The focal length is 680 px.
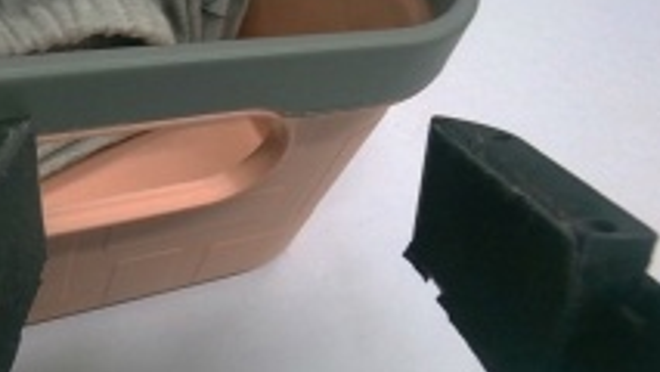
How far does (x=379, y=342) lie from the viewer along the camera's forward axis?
194mm

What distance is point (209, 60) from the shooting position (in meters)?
0.102

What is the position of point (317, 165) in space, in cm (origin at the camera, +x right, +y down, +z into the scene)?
(-0.3, -0.4, 15.2)

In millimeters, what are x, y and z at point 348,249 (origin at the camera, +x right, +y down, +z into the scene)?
(5, 20, 211)

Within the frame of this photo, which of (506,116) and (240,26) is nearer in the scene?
(240,26)

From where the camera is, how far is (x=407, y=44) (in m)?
0.125

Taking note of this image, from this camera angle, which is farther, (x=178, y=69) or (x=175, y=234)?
(x=175, y=234)

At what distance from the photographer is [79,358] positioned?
6.09 inches

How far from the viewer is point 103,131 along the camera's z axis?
0.100 metres

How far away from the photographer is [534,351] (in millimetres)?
89

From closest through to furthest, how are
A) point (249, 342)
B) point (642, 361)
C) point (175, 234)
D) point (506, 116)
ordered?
point (642, 361), point (175, 234), point (249, 342), point (506, 116)

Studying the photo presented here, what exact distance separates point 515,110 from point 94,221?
215 mm

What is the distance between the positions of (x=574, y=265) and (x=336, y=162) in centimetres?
8.1

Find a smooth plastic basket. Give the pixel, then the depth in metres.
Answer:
(7, 103), 0.086 metres

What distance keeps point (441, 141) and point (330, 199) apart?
0.117m

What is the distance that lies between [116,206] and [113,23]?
0.227 feet

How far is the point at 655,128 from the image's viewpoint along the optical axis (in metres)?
0.328

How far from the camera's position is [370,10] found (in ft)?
0.579
